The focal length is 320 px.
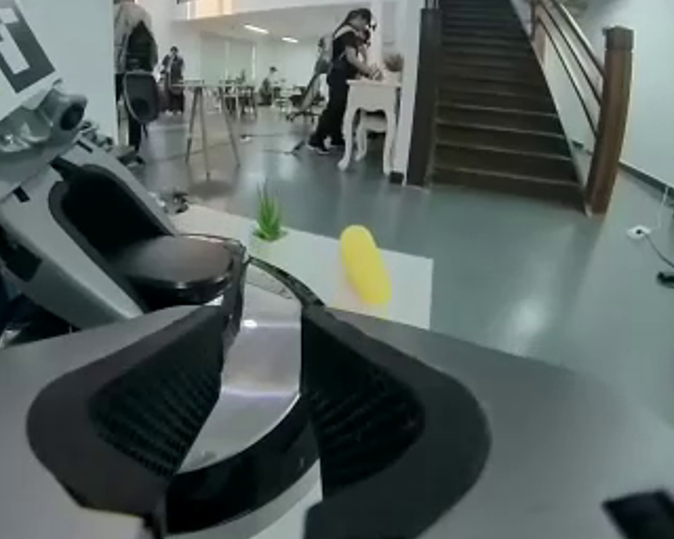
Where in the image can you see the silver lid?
(262,363)

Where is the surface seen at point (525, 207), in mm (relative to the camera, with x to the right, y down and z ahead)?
(1303, -345, 2127)

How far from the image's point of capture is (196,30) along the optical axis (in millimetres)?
5371

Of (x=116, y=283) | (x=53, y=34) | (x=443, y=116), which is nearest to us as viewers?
(x=116, y=283)

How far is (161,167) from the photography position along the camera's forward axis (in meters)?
2.493

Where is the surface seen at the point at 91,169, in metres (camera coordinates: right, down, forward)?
(-0.150, -0.052, 0.153)

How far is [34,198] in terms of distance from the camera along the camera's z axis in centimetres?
10.6

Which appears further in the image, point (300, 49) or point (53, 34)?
point (300, 49)

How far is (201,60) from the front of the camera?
18.547ft

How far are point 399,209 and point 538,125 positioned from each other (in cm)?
171.5

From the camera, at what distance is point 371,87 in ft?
7.566

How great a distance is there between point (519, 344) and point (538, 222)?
1.139 meters

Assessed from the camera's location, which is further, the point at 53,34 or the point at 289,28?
the point at 289,28

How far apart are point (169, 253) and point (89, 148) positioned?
0.094 m

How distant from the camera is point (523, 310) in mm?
1272

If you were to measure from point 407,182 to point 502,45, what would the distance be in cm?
258.9

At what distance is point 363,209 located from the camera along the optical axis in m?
2.028

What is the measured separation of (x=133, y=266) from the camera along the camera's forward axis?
157 millimetres
